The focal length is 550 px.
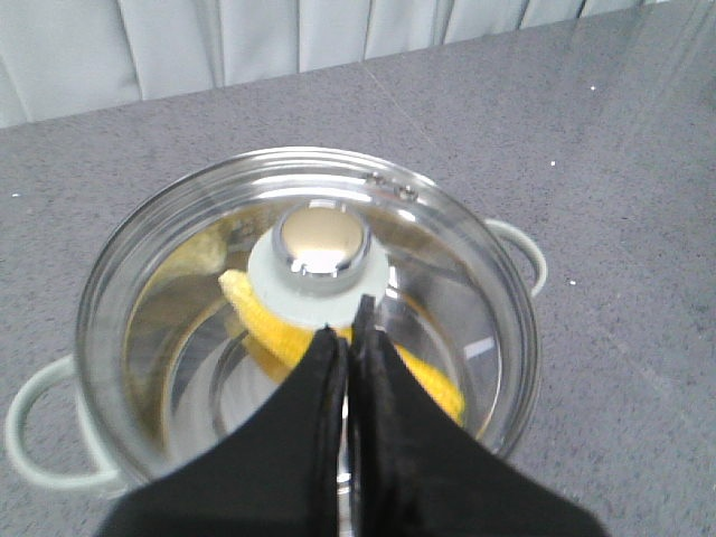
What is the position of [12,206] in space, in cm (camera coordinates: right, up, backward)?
(-31.7, 3.4, -50.7)

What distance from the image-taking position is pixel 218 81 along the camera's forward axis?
2.157ft

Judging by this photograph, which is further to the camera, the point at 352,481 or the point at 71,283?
the point at 71,283

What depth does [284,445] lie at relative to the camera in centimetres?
7.2

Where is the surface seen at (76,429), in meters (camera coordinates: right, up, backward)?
(-0.193, -0.127, -0.379)

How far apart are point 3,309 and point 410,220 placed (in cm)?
32.8

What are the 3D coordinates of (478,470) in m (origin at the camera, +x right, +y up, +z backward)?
(0.014, -0.028, -0.067)

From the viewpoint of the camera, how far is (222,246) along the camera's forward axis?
0.366m

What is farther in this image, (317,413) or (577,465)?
(577,465)

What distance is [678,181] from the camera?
615mm

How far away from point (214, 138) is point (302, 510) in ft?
1.903

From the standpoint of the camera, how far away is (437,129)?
0.645m

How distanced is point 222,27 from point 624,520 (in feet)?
1.931

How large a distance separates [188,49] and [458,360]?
0.461 meters

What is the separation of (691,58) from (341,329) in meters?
0.812

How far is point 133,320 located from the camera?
29.6 cm

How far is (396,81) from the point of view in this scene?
0.704 m

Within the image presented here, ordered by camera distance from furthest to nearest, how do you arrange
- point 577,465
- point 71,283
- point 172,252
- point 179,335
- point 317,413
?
point 71,283
point 577,465
point 179,335
point 172,252
point 317,413

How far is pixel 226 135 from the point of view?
602mm

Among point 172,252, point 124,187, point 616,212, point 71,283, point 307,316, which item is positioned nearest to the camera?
point 307,316

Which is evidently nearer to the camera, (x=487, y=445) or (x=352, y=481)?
(x=352, y=481)

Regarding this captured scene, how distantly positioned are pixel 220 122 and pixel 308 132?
98 mm

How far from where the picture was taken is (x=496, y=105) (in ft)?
2.254
